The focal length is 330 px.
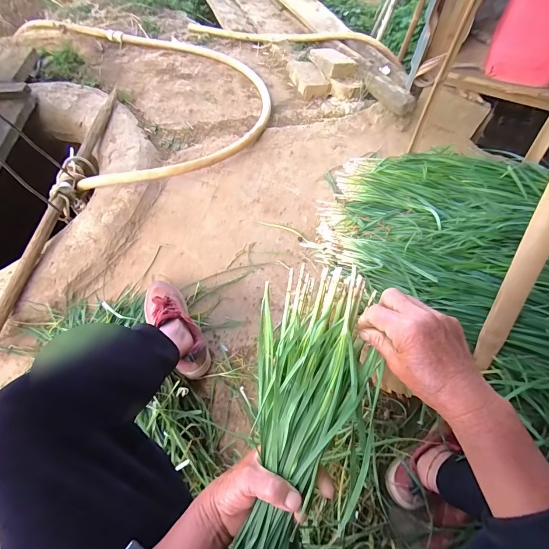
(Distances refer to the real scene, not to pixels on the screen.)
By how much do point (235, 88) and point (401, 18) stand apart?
50.34 inches

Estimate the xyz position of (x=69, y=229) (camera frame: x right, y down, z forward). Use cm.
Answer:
(-61.9, -13.5, 98.3)

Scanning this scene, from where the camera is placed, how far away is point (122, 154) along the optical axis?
1.128 metres

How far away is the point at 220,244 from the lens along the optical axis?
3.233 feet

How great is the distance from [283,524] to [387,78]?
1.484 m

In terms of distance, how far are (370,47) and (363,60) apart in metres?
0.193

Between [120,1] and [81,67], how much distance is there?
79.0cm

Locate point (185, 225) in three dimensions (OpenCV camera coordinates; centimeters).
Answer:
(-27.6, -15.3, 101.7)

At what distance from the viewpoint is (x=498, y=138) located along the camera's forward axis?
6.126 ft

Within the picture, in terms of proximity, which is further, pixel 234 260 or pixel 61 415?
pixel 234 260

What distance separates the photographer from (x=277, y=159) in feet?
3.775

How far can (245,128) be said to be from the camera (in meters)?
1.250

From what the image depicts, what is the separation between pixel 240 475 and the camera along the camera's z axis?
0.344 metres

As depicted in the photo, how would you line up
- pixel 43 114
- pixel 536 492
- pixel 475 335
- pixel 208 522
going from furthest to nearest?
pixel 43 114 → pixel 475 335 → pixel 208 522 → pixel 536 492

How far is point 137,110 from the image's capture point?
130.7 cm

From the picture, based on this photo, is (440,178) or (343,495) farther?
(440,178)

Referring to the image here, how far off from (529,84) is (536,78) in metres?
0.023

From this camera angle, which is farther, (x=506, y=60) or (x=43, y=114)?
(x=43, y=114)

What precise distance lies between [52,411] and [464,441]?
0.441 m

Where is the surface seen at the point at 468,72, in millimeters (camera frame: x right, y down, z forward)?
(653, -681, 1099)

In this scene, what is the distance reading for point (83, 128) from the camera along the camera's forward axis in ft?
4.204

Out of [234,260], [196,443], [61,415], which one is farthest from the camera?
[234,260]

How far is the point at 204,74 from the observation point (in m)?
1.464
